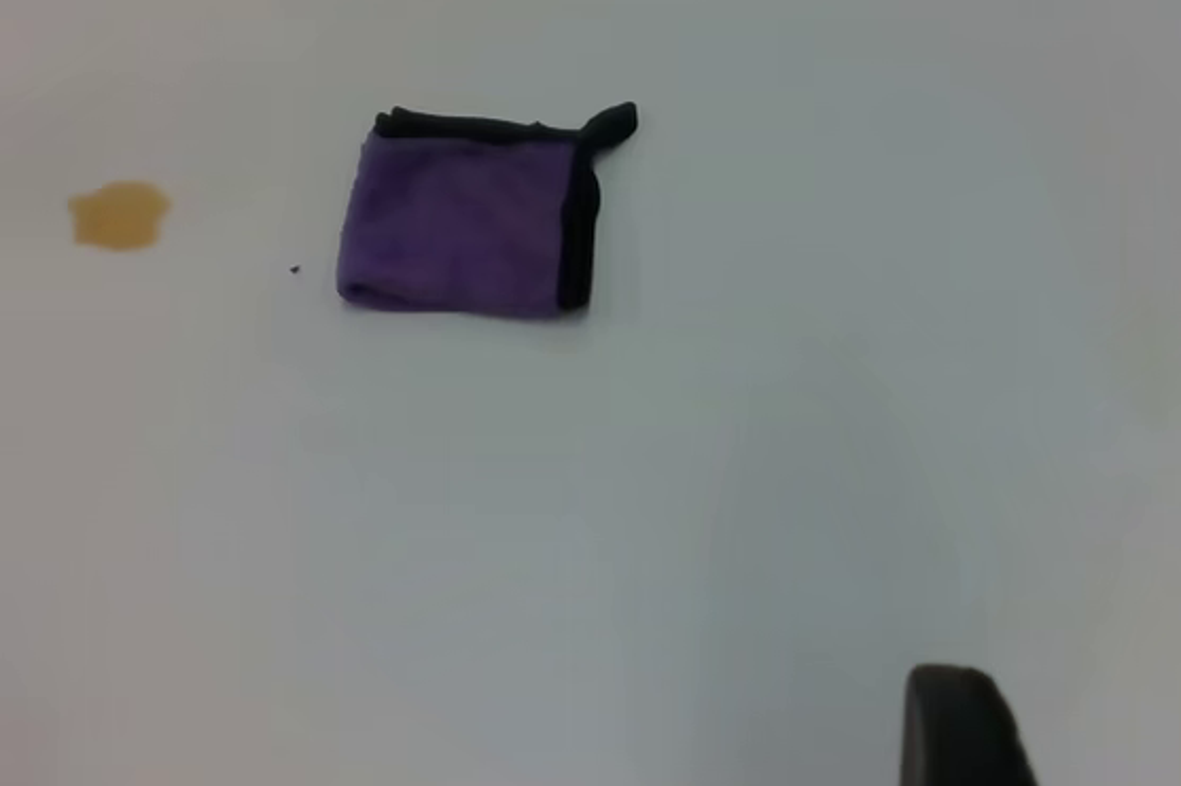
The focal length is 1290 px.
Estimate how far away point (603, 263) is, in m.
0.589
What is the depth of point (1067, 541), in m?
0.520
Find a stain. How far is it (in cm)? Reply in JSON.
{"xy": [119, 217], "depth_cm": 59.7}
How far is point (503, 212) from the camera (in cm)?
58.3
